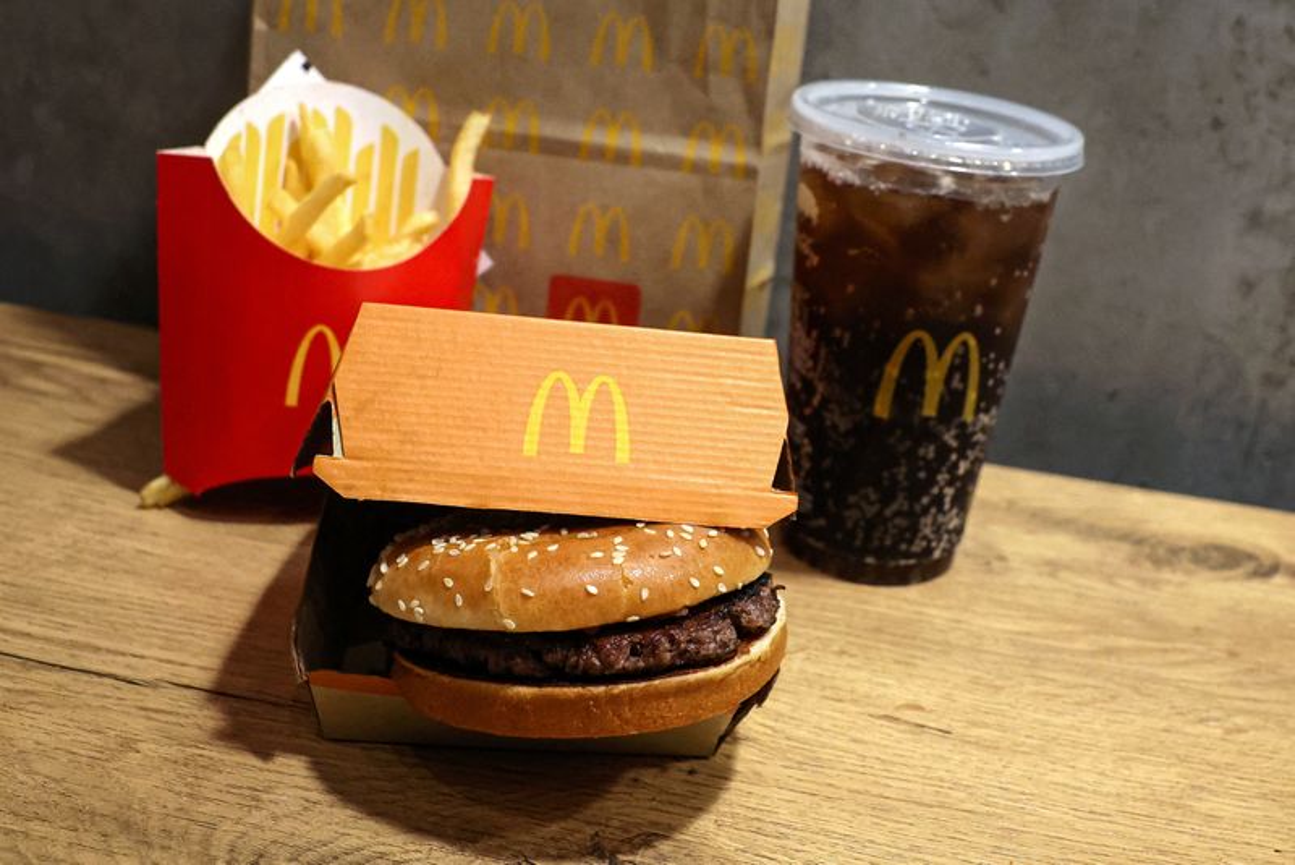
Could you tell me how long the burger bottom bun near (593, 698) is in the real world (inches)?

3.7 in

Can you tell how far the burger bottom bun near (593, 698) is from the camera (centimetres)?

46.0 cm

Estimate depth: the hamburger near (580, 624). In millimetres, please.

460 mm

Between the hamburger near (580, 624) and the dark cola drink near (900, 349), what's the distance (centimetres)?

17.4 cm

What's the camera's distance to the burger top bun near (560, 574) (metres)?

0.465 m

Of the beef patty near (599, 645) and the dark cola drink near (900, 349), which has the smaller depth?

The beef patty

